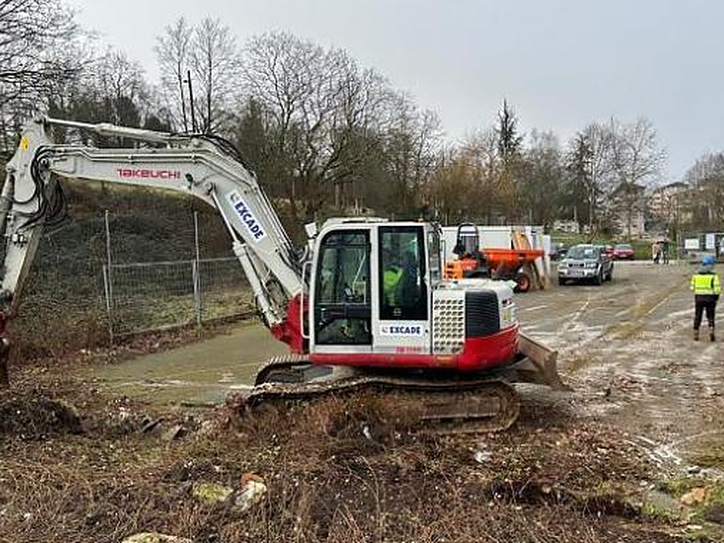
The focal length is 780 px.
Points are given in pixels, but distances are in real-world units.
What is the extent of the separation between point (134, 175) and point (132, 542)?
5464 millimetres

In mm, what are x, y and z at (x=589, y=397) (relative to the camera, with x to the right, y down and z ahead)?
(2882, 1607, 9656)

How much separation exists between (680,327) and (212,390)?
9999mm

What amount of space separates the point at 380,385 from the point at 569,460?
2076 millimetres

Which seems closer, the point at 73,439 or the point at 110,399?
the point at 73,439

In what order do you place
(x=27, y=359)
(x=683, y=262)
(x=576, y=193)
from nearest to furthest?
(x=27, y=359)
(x=683, y=262)
(x=576, y=193)

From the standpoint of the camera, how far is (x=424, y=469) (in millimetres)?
6596

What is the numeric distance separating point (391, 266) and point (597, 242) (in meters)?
53.1

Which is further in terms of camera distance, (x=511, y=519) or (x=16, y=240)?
(x=16, y=240)

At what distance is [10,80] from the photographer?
58.0ft

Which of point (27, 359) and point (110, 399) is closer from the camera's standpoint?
point (110, 399)

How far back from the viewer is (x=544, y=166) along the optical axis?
60.1 m

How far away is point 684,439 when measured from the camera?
764 centimetres

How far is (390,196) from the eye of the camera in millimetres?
40434

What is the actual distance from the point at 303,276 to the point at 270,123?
95.4 ft

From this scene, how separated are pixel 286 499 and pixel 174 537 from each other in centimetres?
91

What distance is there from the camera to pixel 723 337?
1418 centimetres

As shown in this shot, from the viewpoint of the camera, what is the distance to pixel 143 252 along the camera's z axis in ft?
72.7

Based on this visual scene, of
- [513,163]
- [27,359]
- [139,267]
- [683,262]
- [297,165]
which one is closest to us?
[27,359]

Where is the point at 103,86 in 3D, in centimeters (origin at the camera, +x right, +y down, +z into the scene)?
(-1211, -872, 3783)

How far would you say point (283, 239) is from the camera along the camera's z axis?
30.3ft

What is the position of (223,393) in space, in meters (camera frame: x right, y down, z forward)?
(-1.82, 1.61, 10.47)

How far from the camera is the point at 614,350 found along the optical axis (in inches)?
521
